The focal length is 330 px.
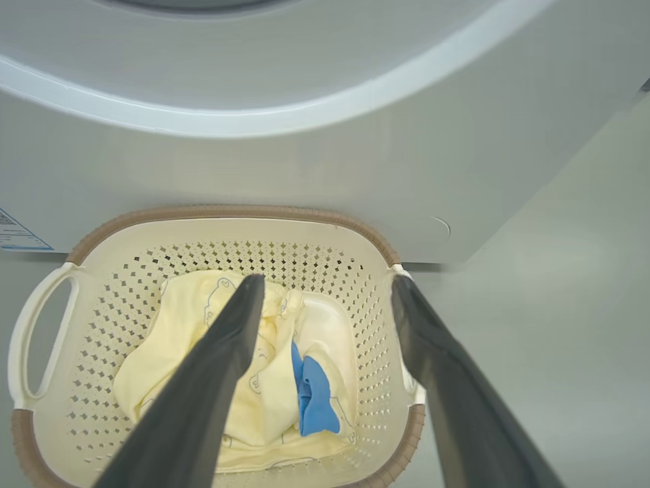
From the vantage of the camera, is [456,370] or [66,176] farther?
[66,176]

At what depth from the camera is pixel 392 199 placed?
321 mm

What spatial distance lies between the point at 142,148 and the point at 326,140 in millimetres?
145

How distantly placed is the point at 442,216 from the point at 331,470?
254mm

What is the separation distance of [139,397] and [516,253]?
0.540 metres

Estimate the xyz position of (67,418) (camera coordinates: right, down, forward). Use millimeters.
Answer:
(-207, 141, 260)

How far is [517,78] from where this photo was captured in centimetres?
21.0

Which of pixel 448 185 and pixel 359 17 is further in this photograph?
pixel 448 185

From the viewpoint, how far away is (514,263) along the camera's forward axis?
50.7 centimetres

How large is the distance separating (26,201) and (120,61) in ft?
0.664

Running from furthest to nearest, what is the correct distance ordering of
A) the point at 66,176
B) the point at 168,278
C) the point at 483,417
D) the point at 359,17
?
the point at 168,278
the point at 66,176
the point at 359,17
the point at 483,417

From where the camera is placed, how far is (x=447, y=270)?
48.5 cm

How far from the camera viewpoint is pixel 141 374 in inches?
13.47

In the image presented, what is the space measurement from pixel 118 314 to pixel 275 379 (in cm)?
18.4

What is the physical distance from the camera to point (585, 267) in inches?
20.57

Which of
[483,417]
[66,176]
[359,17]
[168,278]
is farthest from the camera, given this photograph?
[168,278]

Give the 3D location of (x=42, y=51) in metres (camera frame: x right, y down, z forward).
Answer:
(-0.185, -0.126, 0.205)

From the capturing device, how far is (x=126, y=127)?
0.240 metres

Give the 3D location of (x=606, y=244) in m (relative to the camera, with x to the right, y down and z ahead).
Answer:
(0.485, 0.001, 0.555)

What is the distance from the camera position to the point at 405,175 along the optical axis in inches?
11.51

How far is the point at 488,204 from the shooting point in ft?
1.088

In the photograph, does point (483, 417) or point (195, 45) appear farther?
point (195, 45)

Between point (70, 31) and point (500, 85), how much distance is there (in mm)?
278
